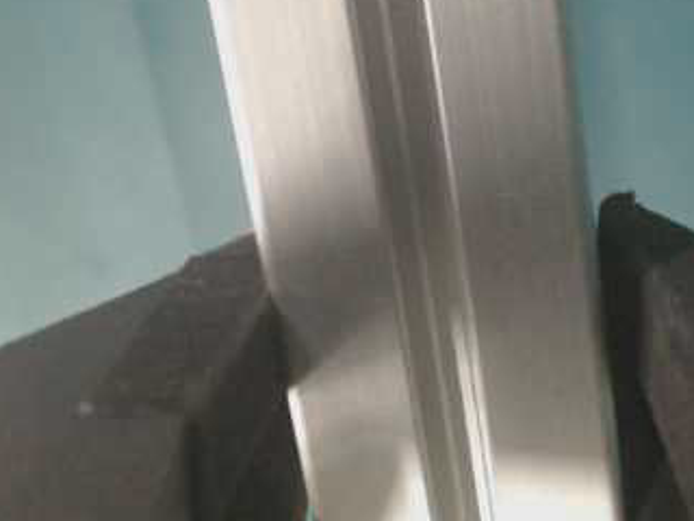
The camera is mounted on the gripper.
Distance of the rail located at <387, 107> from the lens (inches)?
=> 4.8
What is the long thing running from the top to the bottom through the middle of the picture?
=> It is a shiny, silver-coloured metal bar with a groove along its length.
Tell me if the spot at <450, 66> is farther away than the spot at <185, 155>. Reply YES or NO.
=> NO
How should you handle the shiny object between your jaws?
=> Grip it firmly without scratching it.
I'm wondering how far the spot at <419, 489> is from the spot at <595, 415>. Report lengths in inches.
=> 0.7
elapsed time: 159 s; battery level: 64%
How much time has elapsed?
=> 159 seconds
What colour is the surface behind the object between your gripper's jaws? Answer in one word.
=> Blue
